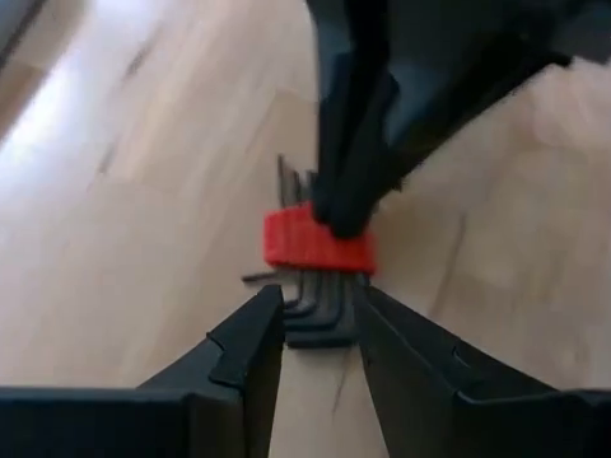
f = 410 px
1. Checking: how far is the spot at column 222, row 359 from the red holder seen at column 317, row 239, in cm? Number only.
7.2
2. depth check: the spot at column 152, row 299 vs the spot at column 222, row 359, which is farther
spot at column 152, row 299
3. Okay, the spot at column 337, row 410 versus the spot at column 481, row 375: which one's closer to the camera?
spot at column 481, row 375
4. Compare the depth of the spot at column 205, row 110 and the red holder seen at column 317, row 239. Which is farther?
spot at column 205, row 110
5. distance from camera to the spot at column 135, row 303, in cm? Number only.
13.0
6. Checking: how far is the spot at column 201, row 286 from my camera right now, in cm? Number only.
13.1
